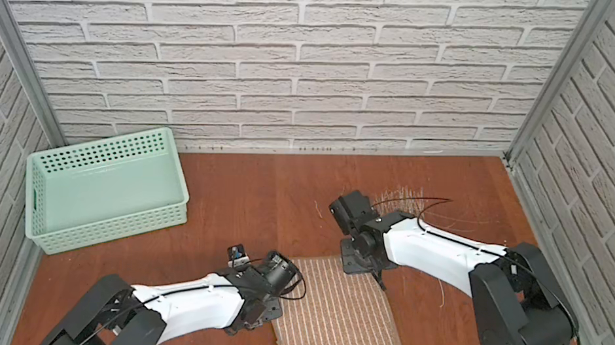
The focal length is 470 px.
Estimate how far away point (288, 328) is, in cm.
92.6
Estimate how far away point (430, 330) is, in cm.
93.2
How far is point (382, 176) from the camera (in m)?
1.191
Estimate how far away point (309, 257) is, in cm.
103.7
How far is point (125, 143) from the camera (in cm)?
116.3
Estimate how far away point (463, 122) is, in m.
1.203
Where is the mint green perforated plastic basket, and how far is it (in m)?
(125, 185), 1.179 m
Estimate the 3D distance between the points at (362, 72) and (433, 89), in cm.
18.3
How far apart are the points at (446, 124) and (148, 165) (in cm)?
76.3
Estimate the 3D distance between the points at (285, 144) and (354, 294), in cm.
46.3
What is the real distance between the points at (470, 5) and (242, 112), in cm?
55.1
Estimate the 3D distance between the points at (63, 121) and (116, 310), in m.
0.816
